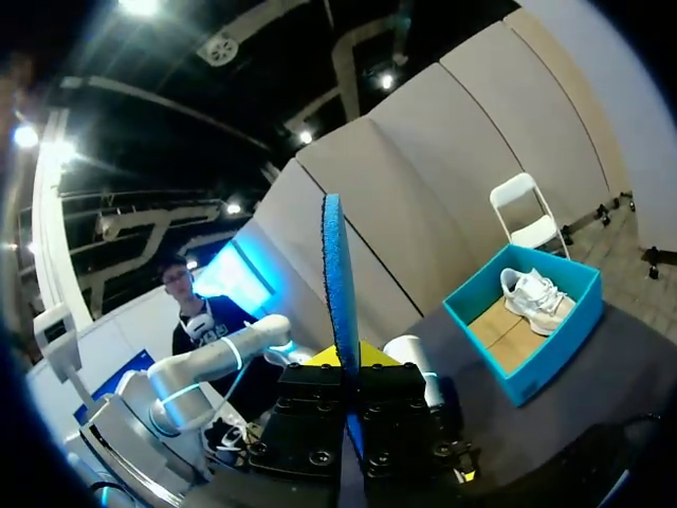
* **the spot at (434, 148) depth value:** 5.0 feet
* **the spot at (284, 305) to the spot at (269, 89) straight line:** 12.0 feet
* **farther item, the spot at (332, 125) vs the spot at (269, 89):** the spot at (332, 125)
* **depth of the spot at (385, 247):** 5.3 feet
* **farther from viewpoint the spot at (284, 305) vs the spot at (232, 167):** the spot at (232, 167)
